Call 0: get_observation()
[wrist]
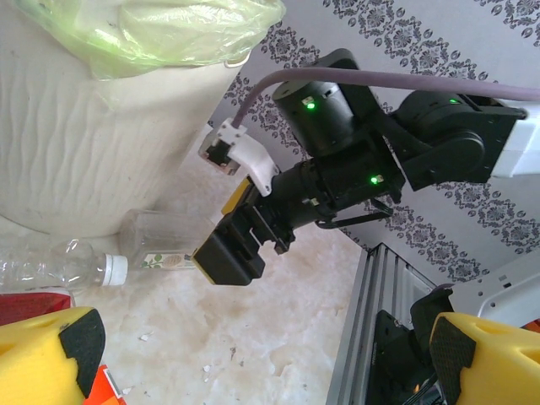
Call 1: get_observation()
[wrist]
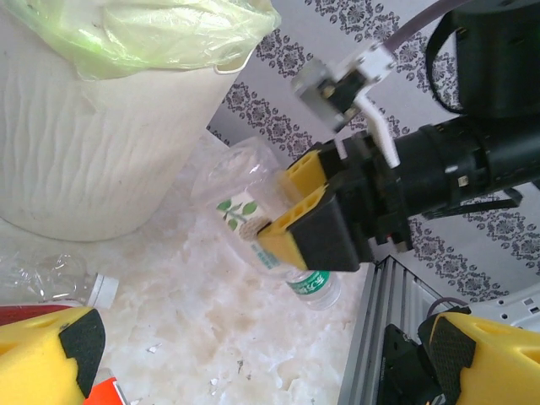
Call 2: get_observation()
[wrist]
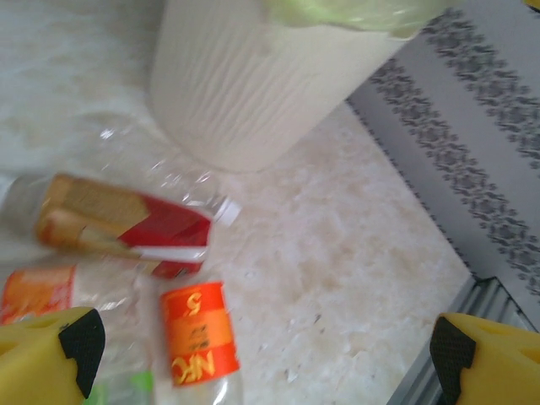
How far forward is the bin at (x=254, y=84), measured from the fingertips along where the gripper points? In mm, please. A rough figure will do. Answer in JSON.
{"result_mm": 264}
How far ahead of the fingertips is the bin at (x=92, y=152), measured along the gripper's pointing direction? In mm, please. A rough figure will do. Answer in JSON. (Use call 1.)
{"result_mm": 207}
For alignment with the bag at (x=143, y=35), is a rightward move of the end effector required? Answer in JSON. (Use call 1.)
{"result": false}
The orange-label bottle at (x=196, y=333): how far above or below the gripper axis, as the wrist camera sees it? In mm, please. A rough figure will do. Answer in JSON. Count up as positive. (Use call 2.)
{"up_mm": -137}
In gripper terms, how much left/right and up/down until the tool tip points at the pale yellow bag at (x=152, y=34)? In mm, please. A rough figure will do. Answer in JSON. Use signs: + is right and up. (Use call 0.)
{"right_mm": -79, "up_mm": 78}
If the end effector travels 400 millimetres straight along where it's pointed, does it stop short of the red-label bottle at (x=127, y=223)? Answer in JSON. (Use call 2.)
{"result": false}
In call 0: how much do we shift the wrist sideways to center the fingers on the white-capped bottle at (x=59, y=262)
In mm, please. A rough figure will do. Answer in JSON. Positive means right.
{"right_mm": -212}
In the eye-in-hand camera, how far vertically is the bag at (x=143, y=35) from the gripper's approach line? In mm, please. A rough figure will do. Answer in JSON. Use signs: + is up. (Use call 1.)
{"up_mm": 78}
